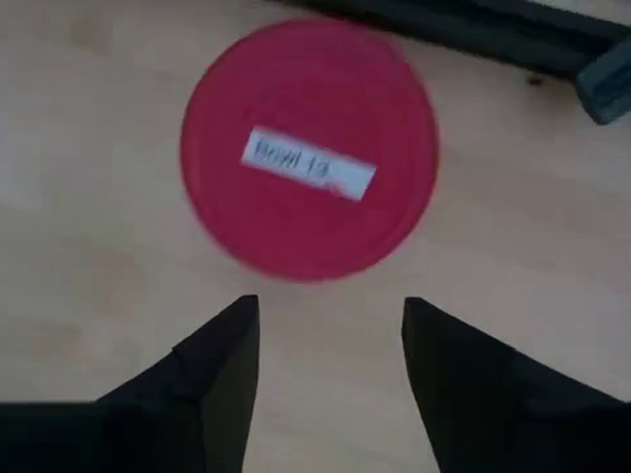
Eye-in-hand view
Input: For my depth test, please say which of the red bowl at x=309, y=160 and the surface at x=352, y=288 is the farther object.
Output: The surface at x=352, y=288.
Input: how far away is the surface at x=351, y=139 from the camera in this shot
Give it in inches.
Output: Approx. 6.2 inches.
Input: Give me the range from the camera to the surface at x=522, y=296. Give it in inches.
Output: Approx. 8.6 inches.
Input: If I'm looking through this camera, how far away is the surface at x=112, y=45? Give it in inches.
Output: Approx. 7.7 inches.
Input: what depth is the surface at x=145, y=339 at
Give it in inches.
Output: Approx. 9.0 inches.
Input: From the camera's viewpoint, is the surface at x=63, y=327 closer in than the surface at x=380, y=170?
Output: No.
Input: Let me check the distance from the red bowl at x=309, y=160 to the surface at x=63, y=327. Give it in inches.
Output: Approx. 6.8 inches.
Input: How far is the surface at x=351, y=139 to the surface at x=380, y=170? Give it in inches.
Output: Approx. 0.6 inches.
